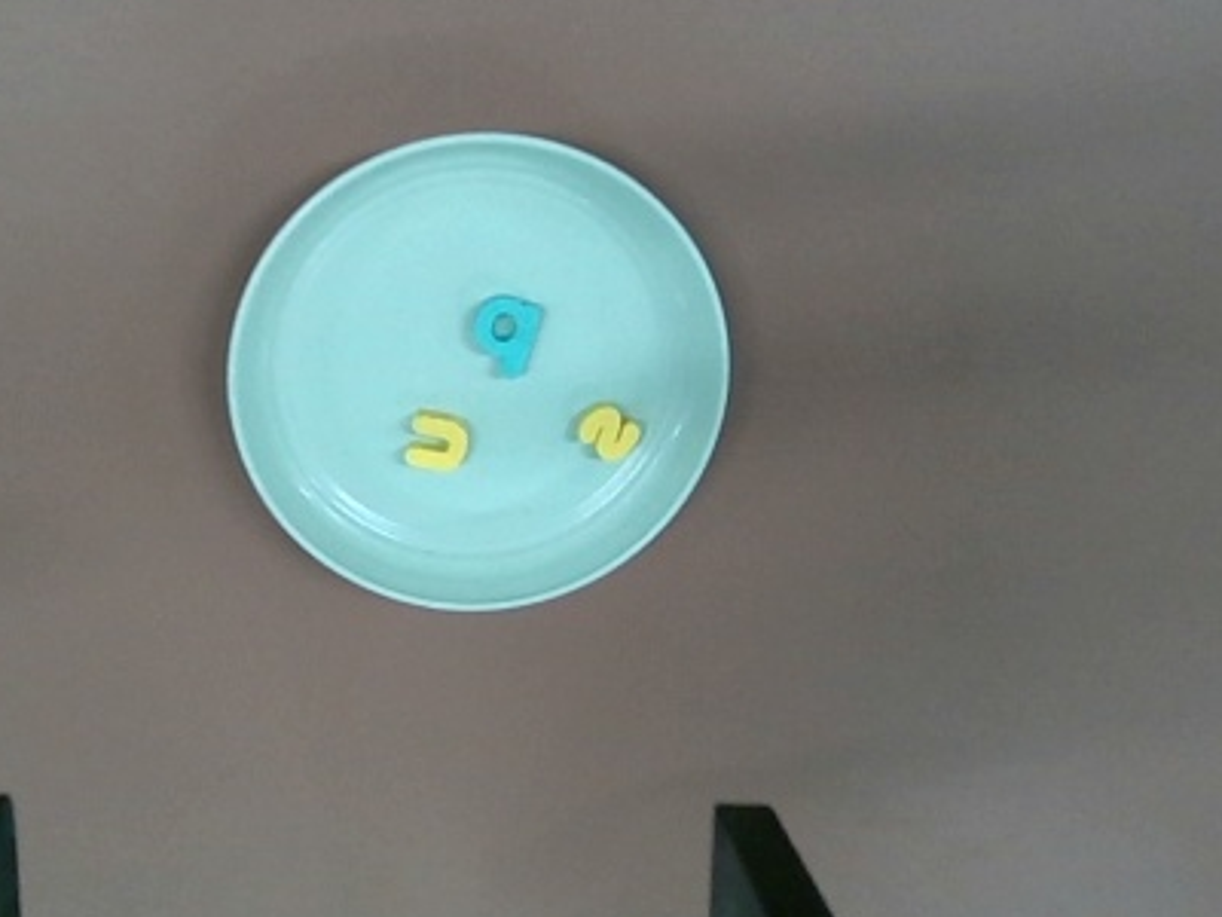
(1) depth from camera for the blue plate at pixel (484, 356)
I need it in centimeters. No need to be exact.
Solution: 49 centimeters
(2) Please work out how wide the blue plate at pixel (484, 356) is. I need it in centimeters. No need to be exact.
Solution: 20 centimeters
